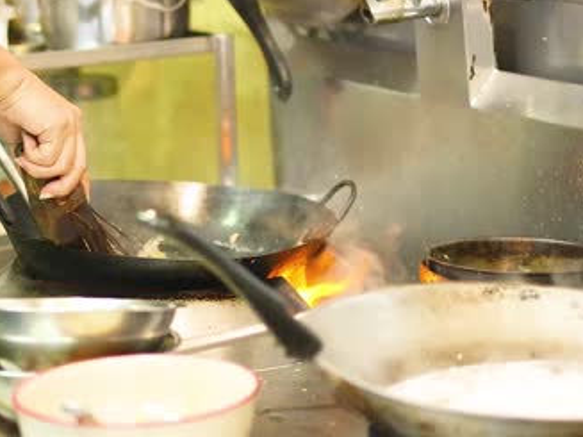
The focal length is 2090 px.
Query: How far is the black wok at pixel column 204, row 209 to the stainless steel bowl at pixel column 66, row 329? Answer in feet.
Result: 1.9
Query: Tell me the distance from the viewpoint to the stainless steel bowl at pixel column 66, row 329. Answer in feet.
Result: 6.0
